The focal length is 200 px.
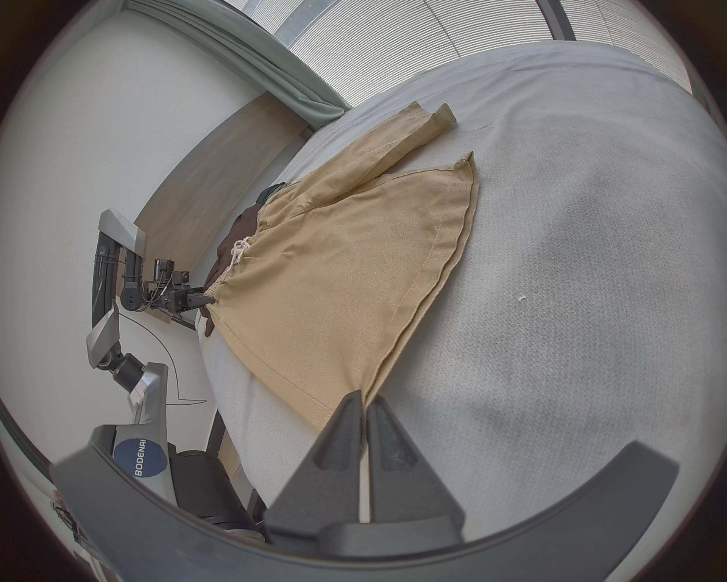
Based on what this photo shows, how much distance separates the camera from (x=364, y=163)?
23.5cm

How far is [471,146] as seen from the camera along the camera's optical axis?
0.160 meters

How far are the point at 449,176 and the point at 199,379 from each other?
129.6 centimetres

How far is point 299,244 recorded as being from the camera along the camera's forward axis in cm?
25.3

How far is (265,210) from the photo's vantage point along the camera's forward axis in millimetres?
418

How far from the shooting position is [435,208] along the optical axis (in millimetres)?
145

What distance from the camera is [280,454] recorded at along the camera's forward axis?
137mm

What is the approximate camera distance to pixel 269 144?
970 millimetres

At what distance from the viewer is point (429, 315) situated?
11.7cm

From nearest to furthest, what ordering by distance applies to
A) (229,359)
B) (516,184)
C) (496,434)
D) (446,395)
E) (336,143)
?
(496,434)
(446,395)
(516,184)
(229,359)
(336,143)

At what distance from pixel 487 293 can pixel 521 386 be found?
54mm

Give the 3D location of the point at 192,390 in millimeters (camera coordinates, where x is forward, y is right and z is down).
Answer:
(780, -915, 530)

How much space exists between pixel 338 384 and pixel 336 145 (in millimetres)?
632

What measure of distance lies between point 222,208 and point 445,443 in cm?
119.3

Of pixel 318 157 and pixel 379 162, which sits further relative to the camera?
pixel 318 157

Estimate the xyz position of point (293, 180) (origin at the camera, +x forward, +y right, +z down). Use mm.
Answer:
(595, -236, -381)

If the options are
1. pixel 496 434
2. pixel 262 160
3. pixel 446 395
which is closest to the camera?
pixel 496 434

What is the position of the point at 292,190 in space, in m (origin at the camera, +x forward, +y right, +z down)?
(0.388, -0.154, -0.221)

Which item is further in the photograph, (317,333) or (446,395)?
(317,333)

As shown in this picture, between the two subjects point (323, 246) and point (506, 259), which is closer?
point (506, 259)

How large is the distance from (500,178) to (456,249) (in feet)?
0.268

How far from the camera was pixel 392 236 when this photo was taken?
16.1 centimetres

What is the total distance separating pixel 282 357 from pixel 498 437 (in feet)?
0.589
